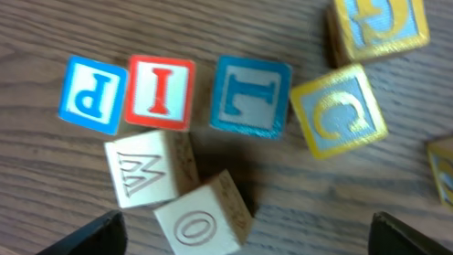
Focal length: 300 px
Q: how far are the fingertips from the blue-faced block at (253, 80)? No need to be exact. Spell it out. two inches
